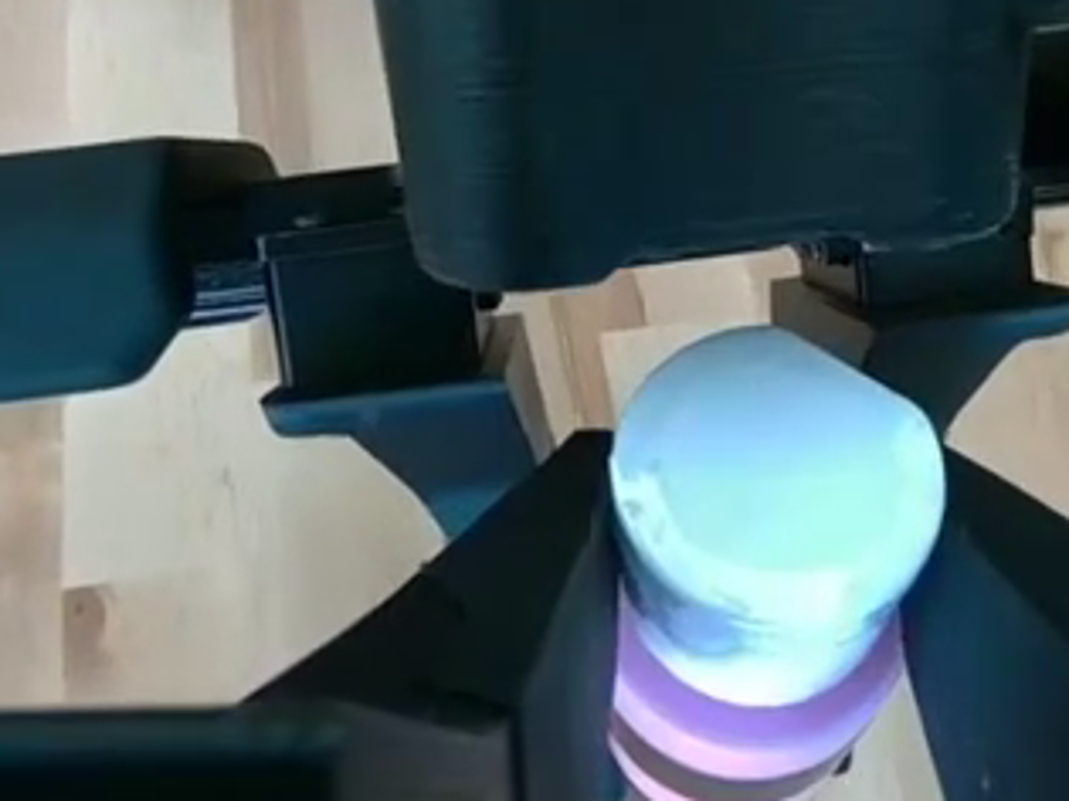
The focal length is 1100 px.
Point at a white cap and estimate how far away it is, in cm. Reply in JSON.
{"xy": [775, 470], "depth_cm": 8.9}
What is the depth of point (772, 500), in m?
0.087
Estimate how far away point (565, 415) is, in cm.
27.8
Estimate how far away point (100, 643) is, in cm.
24.3
